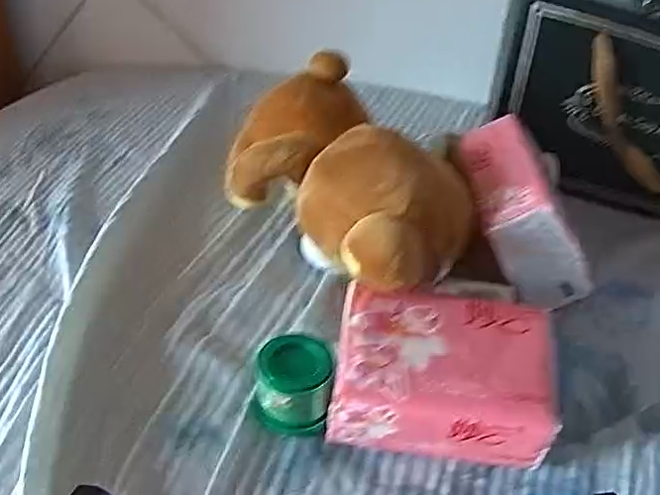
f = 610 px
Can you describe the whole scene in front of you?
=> I see a brown plush toy lying on a light striped cloth, along with two pink floral packages and a green round container. A dark bag or box with a brown strap or handle stands at the back on the right, and there is a pale wall behind.
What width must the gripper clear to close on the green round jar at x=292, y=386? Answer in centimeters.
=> 3.7 centimeters
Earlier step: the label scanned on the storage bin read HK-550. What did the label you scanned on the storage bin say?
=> It said HK-550.
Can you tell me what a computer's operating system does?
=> It manages the computer's hardware and lets other programs run on it.
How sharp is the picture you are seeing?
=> The picture is rather blurry, with soft edges and smeared detail.
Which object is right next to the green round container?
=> A pink package with a floral print is right next to the green container.
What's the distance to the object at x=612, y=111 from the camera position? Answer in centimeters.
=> 41.5 centimeters
